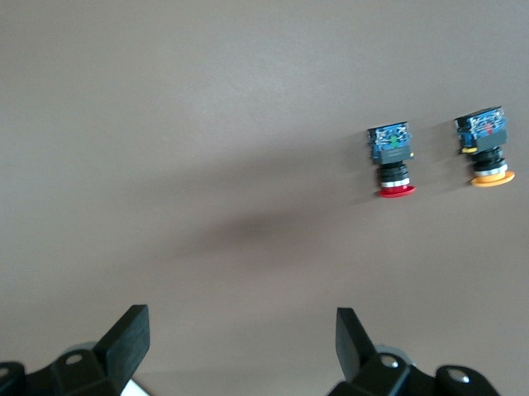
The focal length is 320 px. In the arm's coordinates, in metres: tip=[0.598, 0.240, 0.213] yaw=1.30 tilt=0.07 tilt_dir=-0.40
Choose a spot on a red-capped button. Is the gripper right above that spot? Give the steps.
Red-capped button: pixel (393, 160)
Where the gripper would land: (257, 215)
Gap right in the picture: about 0.144 m
Gap up in the picture: about 0.065 m
Picture right, in the arm's axes = (cos(yaw), sin(yaw)) = (cos(1.30), sin(1.30)) = (0.267, 0.964)
Picture up, in the arm's axes = (-sin(yaw), cos(yaw)) = (-0.964, 0.267)
Move = gap right * picture right + gap up * picture up = 0.144 * (0.267, 0.964) + 0.065 * (-0.964, 0.267) = (-0.024, 0.156) m
Goal = tip + move = (0.598, 0.240) + (-0.024, 0.156) = (0.574, 0.396) m
Distance to move = sqrt((-0.024)^2 + 0.156^2) = 0.158 m
Lined up (within 0.02 m)? 0.158 >= 0.02, so no
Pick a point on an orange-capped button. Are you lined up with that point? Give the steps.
Orange-capped button: pixel (486, 148)
Where the gripper would land: (257, 215)
Gap right in the picture: about 0.242 m
Gap up in the picture: about 0.075 m
Picture right, in the arm's axes = (cos(yaw), sin(yaw)) = (cos(1.30), sin(1.30)) = (0.267, 0.964)
Picture up, in the arm's axes = (-sin(yaw), cos(yaw)) = (-0.964, 0.267)
Move = gap right * picture right + gap up * picture up = 0.242 * (0.267, 0.964) + 0.075 * (-0.964, 0.267) = (-0.008, 0.253) m
Goal = tip + move = (0.598, 0.240) + (-0.008, 0.253) = (0.590, 0.493) m
Distance to move = sqrt((-0.008)^2 + 0.253^2) = 0.253 m
Lined up (within 0.02 m)? 0.253 >= 0.02, so no
